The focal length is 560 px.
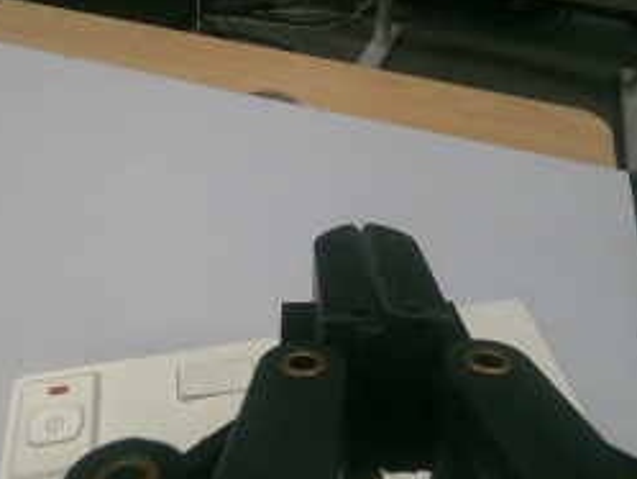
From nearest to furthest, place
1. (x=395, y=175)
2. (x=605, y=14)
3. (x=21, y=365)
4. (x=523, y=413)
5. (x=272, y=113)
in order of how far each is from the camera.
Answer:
(x=523, y=413), (x=21, y=365), (x=395, y=175), (x=272, y=113), (x=605, y=14)

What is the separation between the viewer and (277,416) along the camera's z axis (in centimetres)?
6.2

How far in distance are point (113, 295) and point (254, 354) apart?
0.288 ft

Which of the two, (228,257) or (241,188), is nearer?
(228,257)

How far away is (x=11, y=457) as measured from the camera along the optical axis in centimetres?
18.8

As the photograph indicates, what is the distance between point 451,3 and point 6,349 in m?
2.094

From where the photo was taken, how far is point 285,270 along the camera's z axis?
28.5cm

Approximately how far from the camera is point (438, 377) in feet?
0.238

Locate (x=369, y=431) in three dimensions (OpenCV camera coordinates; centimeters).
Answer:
(0.7, 2.7, 7.8)

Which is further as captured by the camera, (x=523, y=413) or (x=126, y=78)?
(x=126, y=78)

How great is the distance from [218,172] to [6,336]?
0.144 metres

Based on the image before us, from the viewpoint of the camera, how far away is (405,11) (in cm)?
198.0

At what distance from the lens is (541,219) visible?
321 millimetres

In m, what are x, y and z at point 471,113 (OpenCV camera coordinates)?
(0.117, -0.096, 0.427)

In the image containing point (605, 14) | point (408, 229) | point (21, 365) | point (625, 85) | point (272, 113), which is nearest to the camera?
point (21, 365)

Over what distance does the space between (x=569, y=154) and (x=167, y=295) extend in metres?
0.297

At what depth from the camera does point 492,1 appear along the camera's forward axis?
2.009m

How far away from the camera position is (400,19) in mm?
1935

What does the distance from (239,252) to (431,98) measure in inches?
9.00

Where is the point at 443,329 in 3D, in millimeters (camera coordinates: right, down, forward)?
(17, 12, 77)

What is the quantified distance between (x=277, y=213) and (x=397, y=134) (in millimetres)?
109

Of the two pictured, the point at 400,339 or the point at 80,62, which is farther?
the point at 80,62

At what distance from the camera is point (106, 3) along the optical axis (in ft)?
5.087
